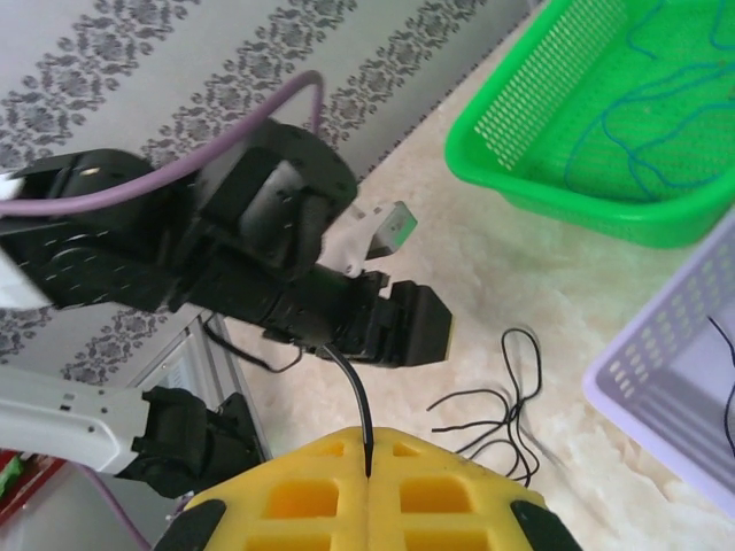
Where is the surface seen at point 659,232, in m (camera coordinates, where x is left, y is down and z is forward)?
(-0.216, -0.036, 0.332)

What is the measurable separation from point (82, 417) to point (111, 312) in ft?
1.160

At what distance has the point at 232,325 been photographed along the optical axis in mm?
683

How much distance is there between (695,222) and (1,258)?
423 millimetres

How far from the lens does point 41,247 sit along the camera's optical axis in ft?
0.695

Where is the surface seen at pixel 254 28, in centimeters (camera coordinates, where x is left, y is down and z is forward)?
(14.6, -32.6, 57.8)

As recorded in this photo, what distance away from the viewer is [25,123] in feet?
1.713

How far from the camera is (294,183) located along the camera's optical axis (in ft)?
0.725

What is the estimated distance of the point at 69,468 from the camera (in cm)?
72.9

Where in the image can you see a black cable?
[362, 402]

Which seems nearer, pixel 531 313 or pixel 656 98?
pixel 531 313

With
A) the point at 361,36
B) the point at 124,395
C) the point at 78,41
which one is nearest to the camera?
the point at 124,395

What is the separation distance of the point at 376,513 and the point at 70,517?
803 mm

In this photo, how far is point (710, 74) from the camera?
1.428 ft

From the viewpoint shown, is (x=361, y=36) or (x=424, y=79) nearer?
(x=361, y=36)

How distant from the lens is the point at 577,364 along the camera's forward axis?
0.370m

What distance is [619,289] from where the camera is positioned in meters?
0.381

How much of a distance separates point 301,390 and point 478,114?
0.364m
